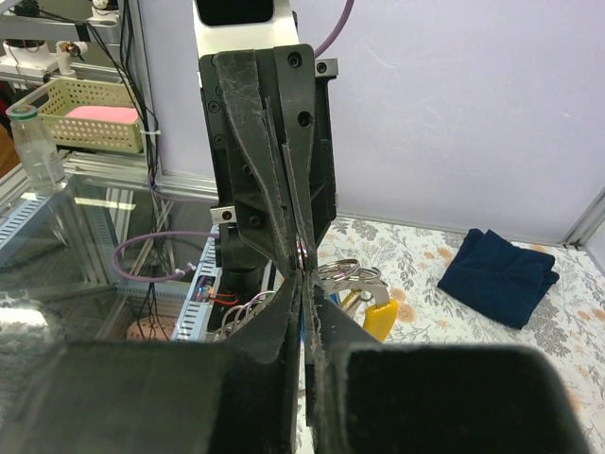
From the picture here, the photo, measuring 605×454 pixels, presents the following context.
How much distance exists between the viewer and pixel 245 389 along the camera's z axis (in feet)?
0.122

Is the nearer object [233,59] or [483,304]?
[233,59]

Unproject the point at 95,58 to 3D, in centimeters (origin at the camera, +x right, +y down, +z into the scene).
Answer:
(-67.6, -55.7, 117.7)

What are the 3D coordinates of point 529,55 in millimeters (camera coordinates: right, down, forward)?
(401, -315, 654)

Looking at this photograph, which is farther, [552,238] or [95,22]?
[552,238]

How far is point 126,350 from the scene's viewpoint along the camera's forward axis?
1.35 inches

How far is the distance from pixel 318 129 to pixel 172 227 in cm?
60.3

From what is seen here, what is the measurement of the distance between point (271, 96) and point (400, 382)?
0.594ft

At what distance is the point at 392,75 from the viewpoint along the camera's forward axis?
2.277ft

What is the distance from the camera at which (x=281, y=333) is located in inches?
3.29

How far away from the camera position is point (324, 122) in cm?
22.0

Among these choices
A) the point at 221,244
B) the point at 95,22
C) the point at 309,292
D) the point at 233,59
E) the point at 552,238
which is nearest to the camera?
the point at 309,292

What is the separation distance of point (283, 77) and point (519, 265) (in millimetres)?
691

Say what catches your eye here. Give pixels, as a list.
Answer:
- yellow tag [378,319]

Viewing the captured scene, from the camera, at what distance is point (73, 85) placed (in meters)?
1.026

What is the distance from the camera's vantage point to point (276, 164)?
0.178 m

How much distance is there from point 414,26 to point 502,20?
0.481ft

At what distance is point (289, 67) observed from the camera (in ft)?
0.625
